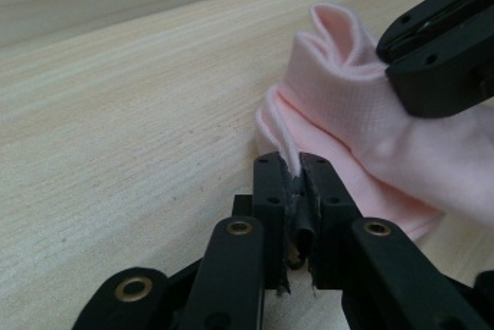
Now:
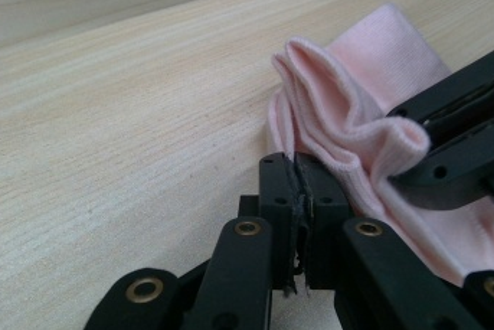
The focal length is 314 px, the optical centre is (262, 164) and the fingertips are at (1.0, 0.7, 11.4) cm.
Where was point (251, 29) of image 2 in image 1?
[238, 38]
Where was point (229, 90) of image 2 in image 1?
[215, 103]
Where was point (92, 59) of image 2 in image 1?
[68, 71]
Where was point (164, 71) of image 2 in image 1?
[146, 83]
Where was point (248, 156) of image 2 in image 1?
[235, 175]
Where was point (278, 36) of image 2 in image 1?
[267, 45]
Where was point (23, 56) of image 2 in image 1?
out of view
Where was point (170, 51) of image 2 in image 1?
[153, 61]
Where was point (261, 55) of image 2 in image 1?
[249, 65]
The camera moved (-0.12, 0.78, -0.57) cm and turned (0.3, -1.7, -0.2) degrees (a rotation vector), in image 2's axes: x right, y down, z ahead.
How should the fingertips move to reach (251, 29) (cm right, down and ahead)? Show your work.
In image 1: (238, 38)
Lens distortion: small
With the camera's turn undone = (238, 38) rotated by (-0.3, 1.7, 0.2) degrees = (248, 40)
Disparity in y = 40 − 29 = 11 px
Pixels from centre = 40 − 164 = -124 px
Depth = (focal length × move down − pixels from centre × move ahead) ÷ disparity = (314 × 0.78 − (-124) × (-0.57)) ÷ 11 = (244.92 − 70.68) ÷ 11 = 174.24 ÷ 11 = 15.8 cm
Right of the camera = (x − centre x) × depth ÷ focal length = (251 − 262) × 15.8 ÷ 314 = -0.6 cm
Down from the camera = (y − centre y) × depth ÷ focal length = (29 − 164) × 15.8 ÷ 314 = -6.8 cm
From the fingertips = (right, down, depth) − fingertips = (-0.6, -6.8, 15.8) − (1.0, 0.7, 11.4) = (-1.6, -7.5, 4.4) cm
Would closing now pinch that exact spot? no
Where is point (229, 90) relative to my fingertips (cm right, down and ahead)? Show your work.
In image 1: (215, 103)
Lens distortion: small
With the camera's turn undone = (215, 103) rotated by (-0.3, 1.7, 0.2) degrees = (225, 105)
Disparity in y = 105 − 90 = 15 px
Pixels from centre = 105 − 164 = -59 px
Depth = (focal length × move down − pixels from centre × move ahead) ÷ disparity = (314 × 0.78 − (-59) × (-0.57)) ÷ 15 = (244.92 − 33.63) ÷ 15 = 211.29 ÷ 15 = 14.1 cm
Right of the camera = (x − centre x) × depth ÷ focal length = (229 − 262) × 14.1 ÷ 314 = -1.5 cm
Down from the camera = (y − centre y) × depth ÷ focal length = (90 − 164) × 14.1 ÷ 314 = -3.3 cm
From the fingertips = (right, down, depth) − fingertips = (-1.5, -3.3, 14.1) − (1.0, 0.7, 11.4) = (-2.5, -4.0, 2.7) cm
Would closing now pinch that exact spot? no
